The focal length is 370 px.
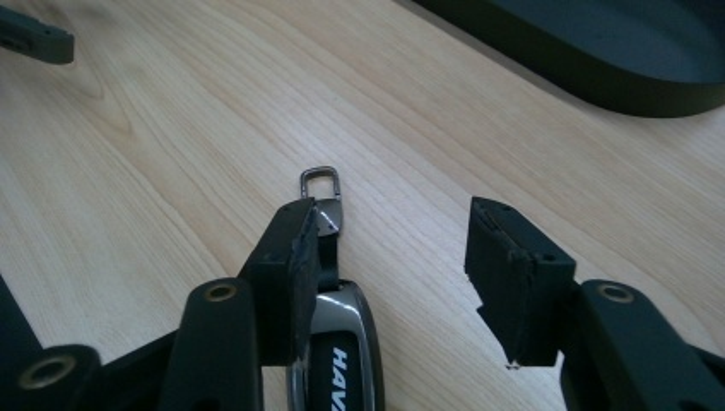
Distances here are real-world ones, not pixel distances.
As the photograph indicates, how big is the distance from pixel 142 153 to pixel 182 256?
75mm

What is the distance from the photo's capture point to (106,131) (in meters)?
0.234

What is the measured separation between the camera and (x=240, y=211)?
20.6 centimetres

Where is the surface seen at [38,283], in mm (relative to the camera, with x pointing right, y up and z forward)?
(-172, -42, 196)

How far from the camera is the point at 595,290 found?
69 mm

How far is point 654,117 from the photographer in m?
0.215

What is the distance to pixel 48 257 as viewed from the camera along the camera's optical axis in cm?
20.1

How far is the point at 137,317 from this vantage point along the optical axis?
0.610 feet

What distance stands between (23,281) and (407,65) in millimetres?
251

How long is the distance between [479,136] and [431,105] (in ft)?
0.114

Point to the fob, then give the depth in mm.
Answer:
(335, 343), 164 mm

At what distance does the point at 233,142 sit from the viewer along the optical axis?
22.4 centimetres

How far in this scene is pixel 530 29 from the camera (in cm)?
21.3

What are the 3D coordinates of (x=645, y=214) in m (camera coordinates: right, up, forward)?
(0.148, -0.005, 0.193)

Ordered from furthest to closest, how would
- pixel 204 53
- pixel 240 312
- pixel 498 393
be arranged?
pixel 204 53 → pixel 498 393 → pixel 240 312

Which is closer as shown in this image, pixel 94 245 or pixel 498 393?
pixel 498 393

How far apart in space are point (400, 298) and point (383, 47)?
0.165m

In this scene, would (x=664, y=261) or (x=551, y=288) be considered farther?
(x=664, y=261)
